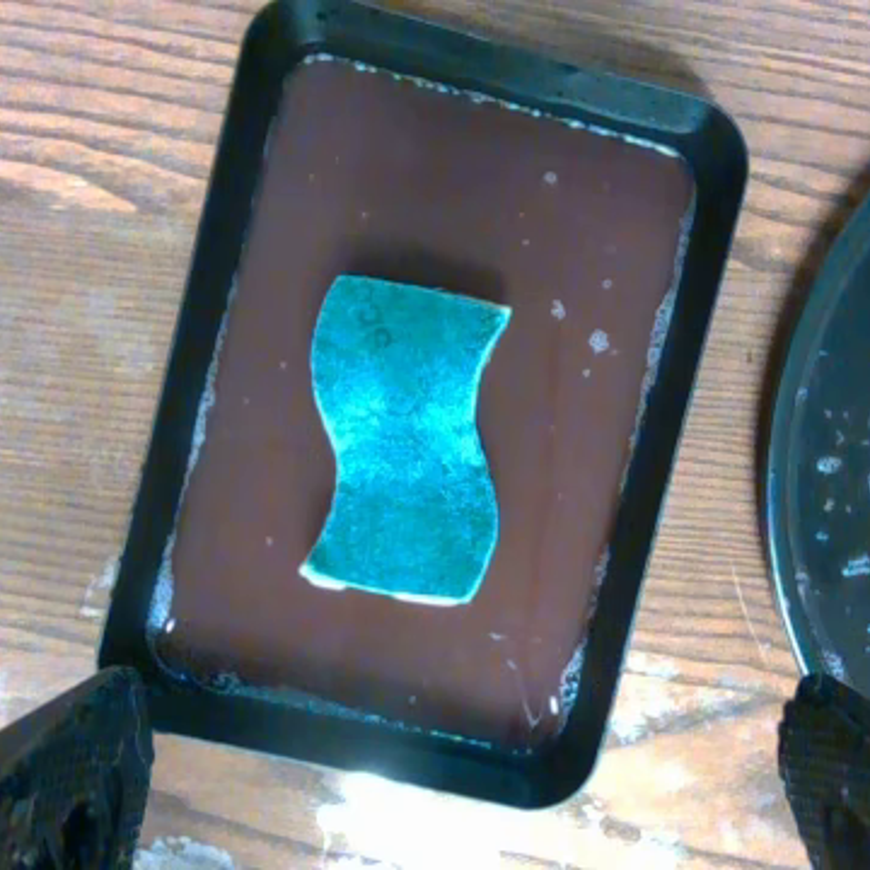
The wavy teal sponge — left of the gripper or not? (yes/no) yes
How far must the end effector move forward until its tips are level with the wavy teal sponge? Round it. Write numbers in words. nineteen centimetres
